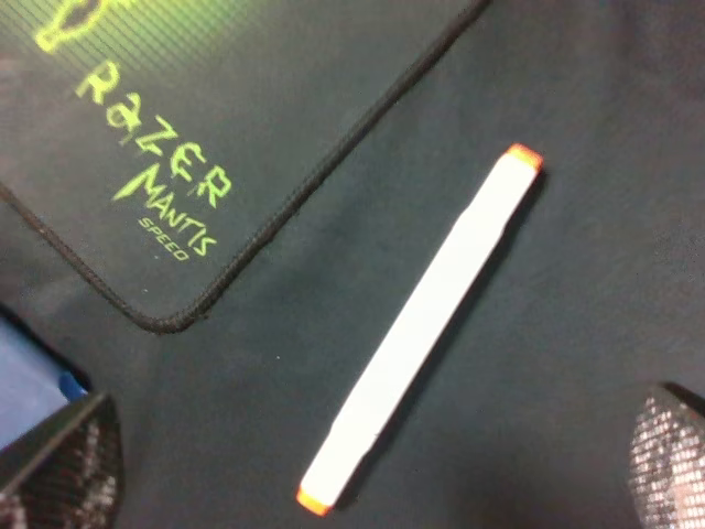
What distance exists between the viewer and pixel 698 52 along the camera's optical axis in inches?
9.61

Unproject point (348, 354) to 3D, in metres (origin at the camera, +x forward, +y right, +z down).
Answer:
(0.257, 0.000, 0.033)

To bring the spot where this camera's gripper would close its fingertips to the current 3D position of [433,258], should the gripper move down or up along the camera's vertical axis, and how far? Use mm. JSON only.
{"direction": "up", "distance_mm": 35}

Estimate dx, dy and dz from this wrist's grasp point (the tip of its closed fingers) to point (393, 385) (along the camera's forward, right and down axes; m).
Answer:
(0.122, 0.011, 0.012)

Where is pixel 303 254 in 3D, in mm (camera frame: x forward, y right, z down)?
(259, -18, -6)

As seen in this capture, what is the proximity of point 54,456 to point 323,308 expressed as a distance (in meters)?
0.17

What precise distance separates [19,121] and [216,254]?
0.326ft

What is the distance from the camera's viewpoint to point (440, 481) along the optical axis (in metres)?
0.25

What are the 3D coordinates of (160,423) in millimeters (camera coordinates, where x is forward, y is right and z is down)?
(266, -75, 62)

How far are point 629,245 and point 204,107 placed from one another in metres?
0.17

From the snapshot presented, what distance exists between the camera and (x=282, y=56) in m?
0.26

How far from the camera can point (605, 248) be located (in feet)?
0.81

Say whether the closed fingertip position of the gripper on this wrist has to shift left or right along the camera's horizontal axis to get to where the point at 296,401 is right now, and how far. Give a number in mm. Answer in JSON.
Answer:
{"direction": "left", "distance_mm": 25}

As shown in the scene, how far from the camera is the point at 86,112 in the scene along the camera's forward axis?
0.884 feet

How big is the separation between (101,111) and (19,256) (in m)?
0.07

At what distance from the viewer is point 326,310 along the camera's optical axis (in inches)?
10.16

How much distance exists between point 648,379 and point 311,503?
131 millimetres

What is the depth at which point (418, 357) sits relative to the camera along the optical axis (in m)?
0.24

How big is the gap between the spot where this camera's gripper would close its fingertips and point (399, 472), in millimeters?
143

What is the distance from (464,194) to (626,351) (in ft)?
0.27

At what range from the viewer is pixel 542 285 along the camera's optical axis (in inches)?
9.77

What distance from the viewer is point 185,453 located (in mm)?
264

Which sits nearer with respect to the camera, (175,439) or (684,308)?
(684,308)

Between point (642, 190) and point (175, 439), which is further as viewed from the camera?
point (175, 439)
